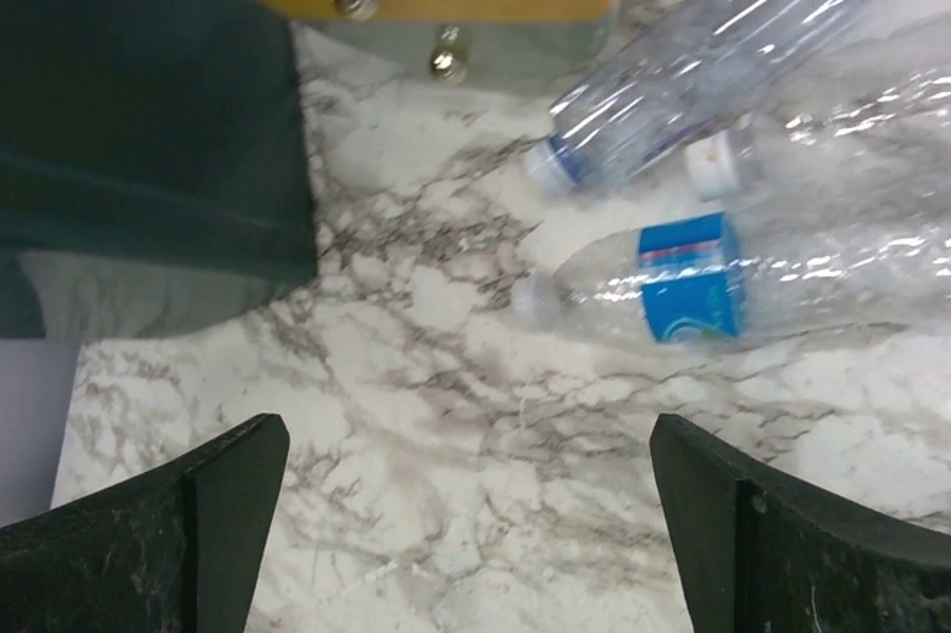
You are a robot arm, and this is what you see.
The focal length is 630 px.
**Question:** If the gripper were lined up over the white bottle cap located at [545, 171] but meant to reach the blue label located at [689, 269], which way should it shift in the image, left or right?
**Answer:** right

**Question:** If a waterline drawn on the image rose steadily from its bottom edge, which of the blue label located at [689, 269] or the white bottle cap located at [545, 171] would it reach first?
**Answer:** the blue label

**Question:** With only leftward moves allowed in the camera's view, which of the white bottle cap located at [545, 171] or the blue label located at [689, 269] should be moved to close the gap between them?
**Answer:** the blue label

